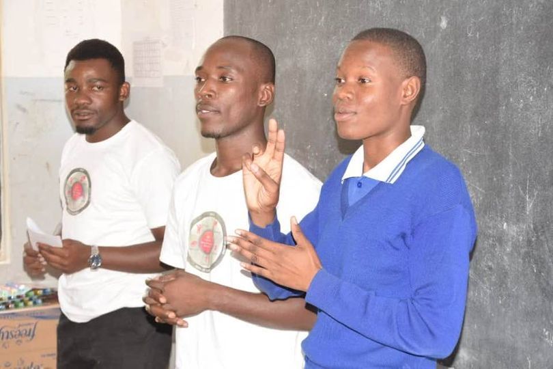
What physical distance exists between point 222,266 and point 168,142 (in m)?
2.20

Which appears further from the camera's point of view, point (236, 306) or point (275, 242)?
point (236, 306)

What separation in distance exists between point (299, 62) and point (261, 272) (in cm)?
156

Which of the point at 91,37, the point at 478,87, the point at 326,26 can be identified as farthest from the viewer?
the point at 91,37

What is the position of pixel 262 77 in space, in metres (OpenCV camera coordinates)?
(-0.05, -0.35, 2.51)

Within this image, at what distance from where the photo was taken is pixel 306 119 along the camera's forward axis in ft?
10.2

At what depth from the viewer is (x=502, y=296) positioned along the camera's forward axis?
6.63ft

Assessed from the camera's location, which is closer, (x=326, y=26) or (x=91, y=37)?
(x=326, y=26)

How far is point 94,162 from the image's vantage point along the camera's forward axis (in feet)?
10.9

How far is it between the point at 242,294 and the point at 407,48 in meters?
0.84

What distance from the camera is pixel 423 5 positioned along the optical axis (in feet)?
7.54

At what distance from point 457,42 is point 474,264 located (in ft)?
2.04

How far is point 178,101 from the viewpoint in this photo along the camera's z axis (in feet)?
14.0

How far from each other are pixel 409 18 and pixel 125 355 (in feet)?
5.86

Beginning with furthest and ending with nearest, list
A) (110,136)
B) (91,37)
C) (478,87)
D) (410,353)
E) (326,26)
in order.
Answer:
(91,37), (110,136), (326,26), (478,87), (410,353)

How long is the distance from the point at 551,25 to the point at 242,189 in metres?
1.00

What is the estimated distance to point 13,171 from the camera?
505 cm

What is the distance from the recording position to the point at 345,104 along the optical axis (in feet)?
5.94

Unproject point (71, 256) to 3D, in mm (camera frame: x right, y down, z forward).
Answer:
(-844, 296, 3148)

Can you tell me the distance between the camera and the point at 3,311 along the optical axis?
4.27m

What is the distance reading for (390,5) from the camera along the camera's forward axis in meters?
2.47

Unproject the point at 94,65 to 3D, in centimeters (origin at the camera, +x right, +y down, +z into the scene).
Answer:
(-85, -55, 358)

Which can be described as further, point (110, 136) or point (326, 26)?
point (110, 136)
